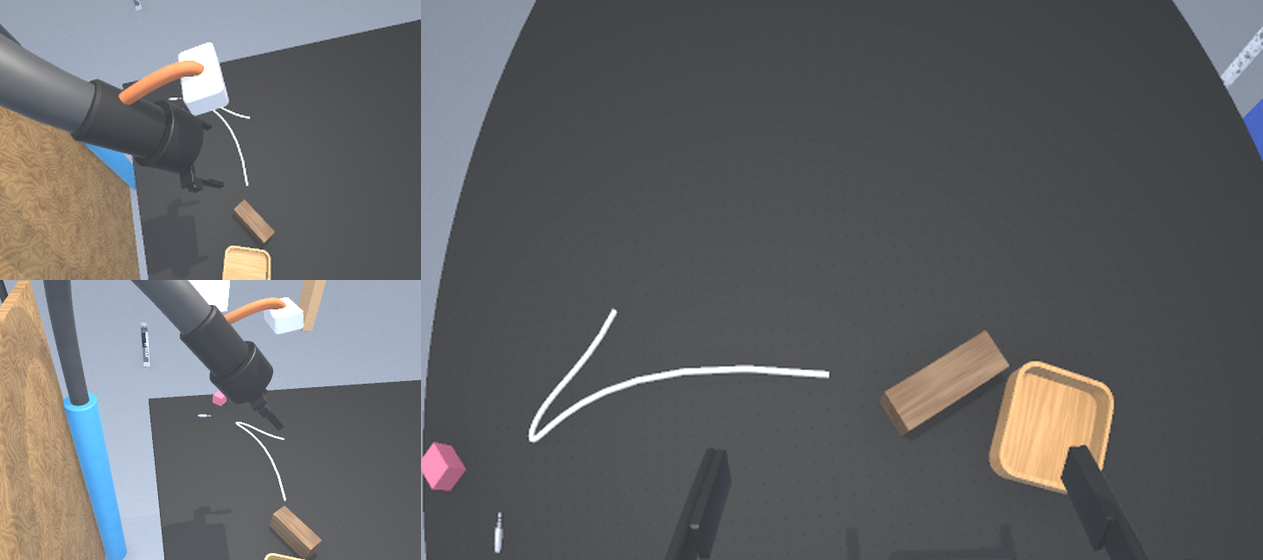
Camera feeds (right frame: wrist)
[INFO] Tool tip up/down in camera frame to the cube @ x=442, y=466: down
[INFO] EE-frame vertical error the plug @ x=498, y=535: 211 mm down
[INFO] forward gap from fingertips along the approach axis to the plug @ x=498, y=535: 140 mm
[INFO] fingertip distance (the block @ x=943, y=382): 252 mm
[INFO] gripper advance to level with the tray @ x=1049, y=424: 239 mm
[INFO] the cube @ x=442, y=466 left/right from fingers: 382 mm to the left
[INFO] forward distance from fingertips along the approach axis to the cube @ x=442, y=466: 156 mm
